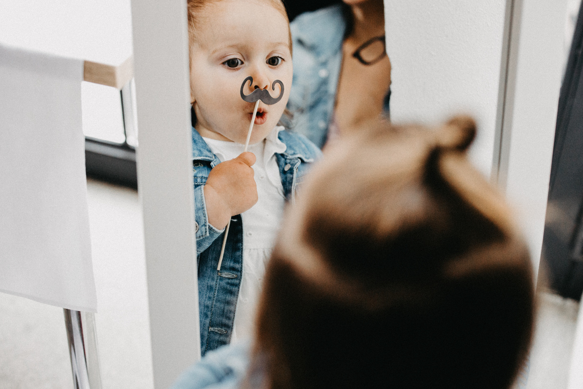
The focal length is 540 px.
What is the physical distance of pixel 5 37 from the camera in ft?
2.12

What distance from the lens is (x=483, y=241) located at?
14.2 inches

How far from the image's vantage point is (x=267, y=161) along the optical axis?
2.28ft

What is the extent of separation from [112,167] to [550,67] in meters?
1.90

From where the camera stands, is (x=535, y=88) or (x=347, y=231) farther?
(x=535, y=88)

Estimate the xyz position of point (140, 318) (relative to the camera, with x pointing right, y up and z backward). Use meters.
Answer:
(-0.50, -0.41, -1.78)

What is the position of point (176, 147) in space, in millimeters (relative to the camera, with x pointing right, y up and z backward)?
(-141, 57, -660)

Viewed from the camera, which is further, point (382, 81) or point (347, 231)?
point (382, 81)

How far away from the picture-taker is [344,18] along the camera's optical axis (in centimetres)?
67

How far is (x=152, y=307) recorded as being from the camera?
75cm

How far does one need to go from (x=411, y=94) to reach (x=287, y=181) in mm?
204

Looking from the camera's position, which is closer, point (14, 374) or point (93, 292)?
point (93, 292)

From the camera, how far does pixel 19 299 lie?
73.6 inches

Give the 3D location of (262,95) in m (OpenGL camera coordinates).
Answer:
(-0.04, 0.12, -0.66)

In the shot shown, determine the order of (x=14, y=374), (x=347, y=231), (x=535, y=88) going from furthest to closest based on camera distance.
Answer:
(x=14, y=374) > (x=535, y=88) > (x=347, y=231)

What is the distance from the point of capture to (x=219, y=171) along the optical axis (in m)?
0.68

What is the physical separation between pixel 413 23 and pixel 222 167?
307 millimetres

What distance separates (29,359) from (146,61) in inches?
54.1

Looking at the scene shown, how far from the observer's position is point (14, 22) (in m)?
0.68

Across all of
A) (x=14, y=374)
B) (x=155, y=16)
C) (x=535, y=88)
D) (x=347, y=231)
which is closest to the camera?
(x=347, y=231)

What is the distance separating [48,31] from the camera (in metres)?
0.67

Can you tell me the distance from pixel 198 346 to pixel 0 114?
0.40m

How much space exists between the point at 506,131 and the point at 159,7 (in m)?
0.49
